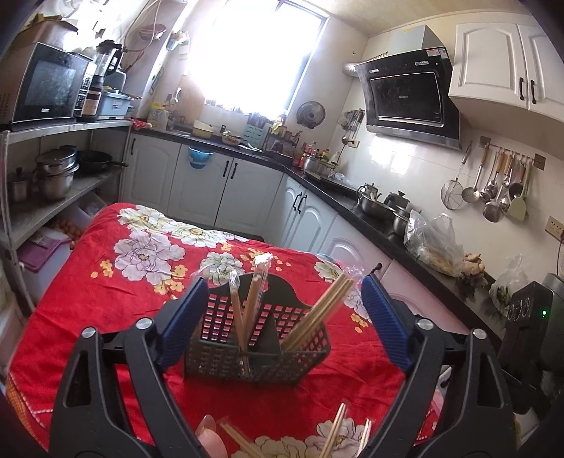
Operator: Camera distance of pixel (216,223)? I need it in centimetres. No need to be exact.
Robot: 172 centimetres.
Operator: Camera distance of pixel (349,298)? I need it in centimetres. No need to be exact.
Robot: 55 centimetres.
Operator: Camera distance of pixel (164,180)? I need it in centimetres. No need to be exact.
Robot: 143 centimetres.
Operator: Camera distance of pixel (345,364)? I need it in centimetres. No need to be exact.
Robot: 32 centimetres.
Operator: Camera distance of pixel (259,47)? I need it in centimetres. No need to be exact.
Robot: 169 centimetres.
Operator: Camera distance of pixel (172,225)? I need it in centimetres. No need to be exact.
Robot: 54 centimetres.
